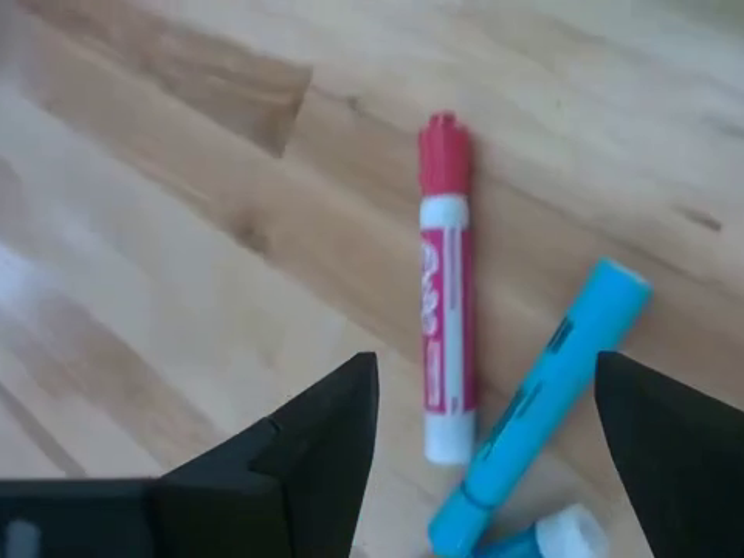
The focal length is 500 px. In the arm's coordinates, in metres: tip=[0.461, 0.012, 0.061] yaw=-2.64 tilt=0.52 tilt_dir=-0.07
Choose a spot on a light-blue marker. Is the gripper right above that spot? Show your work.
Light-blue marker: pixel (614, 295)
Spot straight below the gripper: (556, 320)
Gap right in the image ≈ 0.021 m
Gap up in the image ≈ 0.010 m
Image right, in the arm's axes = (cos(yaw), sin(yaw)) = (cos(-2.64), sin(-2.64)) = (-0.877, -0.481)
Image up, in the arm's axes = (-sin(yaw), cos(yaw)) = (0.481, -0.877)
Move = gap right × image right + gap up × image up = 0.021 × (-0.877, -0.481) + 0.010 × (0.481, -0.877) = (-0.014, -0.019) m
Target = tip + move = (0.461, 0.012) + (-0.014, -0.019) = (0.447, -0.007) m
Length of the move = √((-0.014)² + (-0.019)²) = 0.024 m
Lined up (within 0.02 m)? 0.024 ≥ 0.02, so no
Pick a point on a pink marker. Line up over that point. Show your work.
Pink marker: pixel (445, 146)
Spot straight below the gripper: (556, 320)
Gap right in the image ≈ -0.037 m
Gap up in the image ≈ 0.058 m
Image right, in the arm's axes = (cos(yaw), sin(yaw)) = (cos(-2.64), sin(-2.64)) = (-0.877, -0.481)
Image up, in the arm's axes = (-sin(yaw), cos(yaw)) = (0.481, -0.877)
Move = gap right × image right + gap up × image up = -0.037 × (-0.877, -0.481) + 0.058 × (0.481, -0.877) = (0.060, -0.033) m
Target = tip + move = (0.461, 0.012) + (0.060, -0.033) = (0.521, -0.021) m
Length of the move = √(0.060² + (-0.033)²) = 0.068 m
Lined up before moving (within 0.02 m)? 0.068 ≥ 0.02, so no
